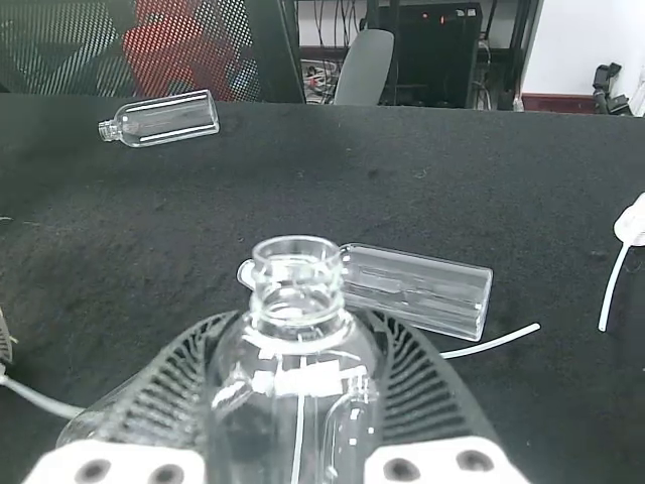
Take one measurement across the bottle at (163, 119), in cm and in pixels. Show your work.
Real span ≈ 10.9 cm
Edge pixels: (99, 132), (216, 110)
Apparent span = √((216 - 99)² + (132 - 110)²) = 119 px
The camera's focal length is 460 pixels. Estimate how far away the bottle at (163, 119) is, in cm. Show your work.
Depth = focal length × real span / apparent span = 460 × 10.9 / 119 = 42.1 cm
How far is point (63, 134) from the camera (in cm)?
42.6
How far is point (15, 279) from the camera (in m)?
0.32
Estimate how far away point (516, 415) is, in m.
0.22
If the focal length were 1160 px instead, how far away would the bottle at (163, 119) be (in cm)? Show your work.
Depth = focal length × real span / apparent span = 1160 × 10.9 / 119 = 106.3 cm
